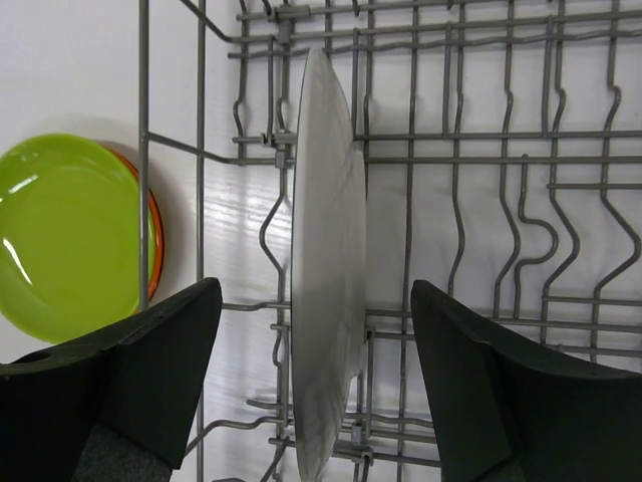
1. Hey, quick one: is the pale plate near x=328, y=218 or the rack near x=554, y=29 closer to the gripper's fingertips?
pale plate
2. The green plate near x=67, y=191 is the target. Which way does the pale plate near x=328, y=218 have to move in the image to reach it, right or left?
left
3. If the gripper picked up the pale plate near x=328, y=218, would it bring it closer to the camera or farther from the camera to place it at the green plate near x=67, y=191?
farther
